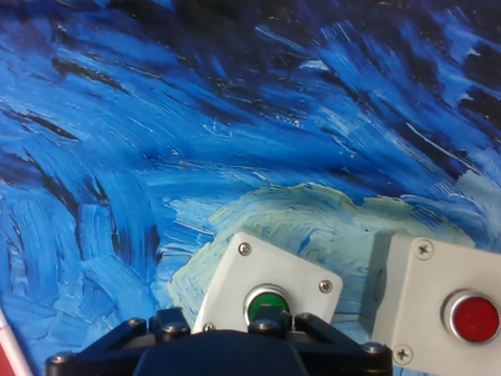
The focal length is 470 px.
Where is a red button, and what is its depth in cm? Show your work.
Position in the image: (476, 319)
Edge pixels: (452, 319), (499, 319)
Span in the image = 499 - 452 = 47 px
True span ≈ 2.4 cm
Distance = focal length · true span / span in the image = 470 · 2.4 / 47 = 24.0 cm
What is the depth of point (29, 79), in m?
0.358
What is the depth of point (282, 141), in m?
0.347
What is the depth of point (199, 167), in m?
0.347
